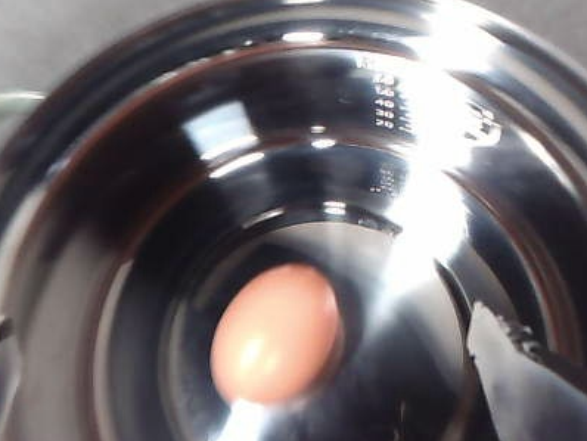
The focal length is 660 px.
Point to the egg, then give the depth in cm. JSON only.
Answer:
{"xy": [278, 334], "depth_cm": 24.6}

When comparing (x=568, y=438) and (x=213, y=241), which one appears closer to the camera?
(x=568, y=438)

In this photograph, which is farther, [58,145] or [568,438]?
[58,145]

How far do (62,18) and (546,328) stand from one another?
1.120ft

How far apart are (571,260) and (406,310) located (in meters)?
0.09

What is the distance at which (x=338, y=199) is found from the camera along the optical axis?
1.012 feet

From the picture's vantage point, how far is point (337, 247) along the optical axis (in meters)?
0.32

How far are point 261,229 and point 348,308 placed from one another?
5.4cm

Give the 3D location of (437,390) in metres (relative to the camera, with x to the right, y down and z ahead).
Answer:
(0.059, 0.070, 0.282)

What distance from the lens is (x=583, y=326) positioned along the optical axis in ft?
0.73

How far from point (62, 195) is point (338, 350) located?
13.4 centimetres

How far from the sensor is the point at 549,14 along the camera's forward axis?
1.234ft

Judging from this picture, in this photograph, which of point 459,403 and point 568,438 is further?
point 459,403

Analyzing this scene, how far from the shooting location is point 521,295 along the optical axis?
0.866ft

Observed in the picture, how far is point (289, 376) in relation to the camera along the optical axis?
24.7 cm

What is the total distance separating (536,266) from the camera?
0.25m

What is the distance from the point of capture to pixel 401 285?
308 millimetres

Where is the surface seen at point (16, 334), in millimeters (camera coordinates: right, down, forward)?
(-96, 40, 227)
